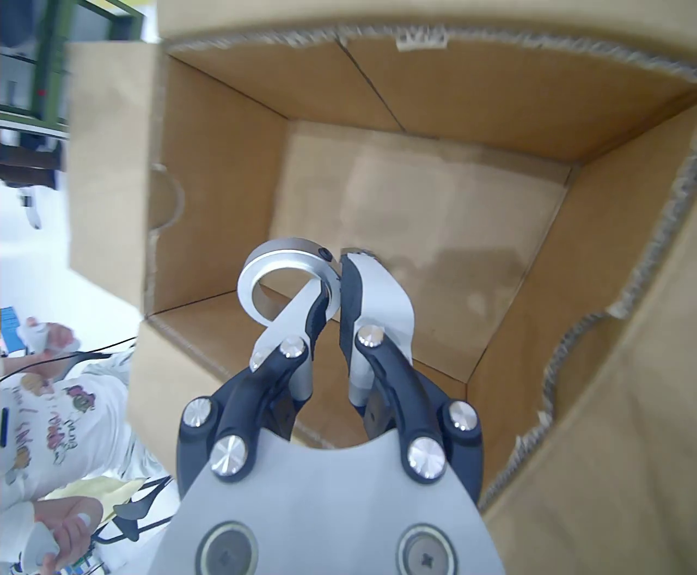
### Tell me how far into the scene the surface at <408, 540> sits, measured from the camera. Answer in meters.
roughly 0.047 meters

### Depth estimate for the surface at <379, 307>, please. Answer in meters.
roughly 0.095 meters

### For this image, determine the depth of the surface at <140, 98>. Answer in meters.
roughly 0.187 meters

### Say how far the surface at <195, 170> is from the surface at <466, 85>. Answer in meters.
roughly 0.232 meters

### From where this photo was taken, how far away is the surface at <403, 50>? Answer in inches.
roughly 4.5 inches

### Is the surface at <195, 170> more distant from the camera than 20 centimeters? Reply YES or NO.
YES

